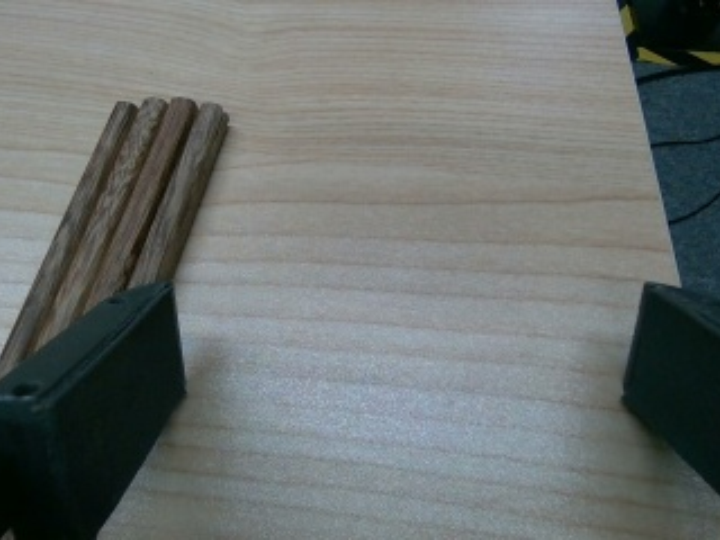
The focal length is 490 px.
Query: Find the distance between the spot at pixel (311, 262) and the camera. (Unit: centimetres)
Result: 11.2
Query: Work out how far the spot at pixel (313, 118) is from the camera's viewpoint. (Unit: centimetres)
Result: 13.2
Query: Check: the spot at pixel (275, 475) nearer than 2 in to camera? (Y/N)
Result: N
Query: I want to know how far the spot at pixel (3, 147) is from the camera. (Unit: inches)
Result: 5.1
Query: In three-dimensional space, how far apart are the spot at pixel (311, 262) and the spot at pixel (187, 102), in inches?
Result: 2.1
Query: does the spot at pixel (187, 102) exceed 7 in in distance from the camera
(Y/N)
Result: N
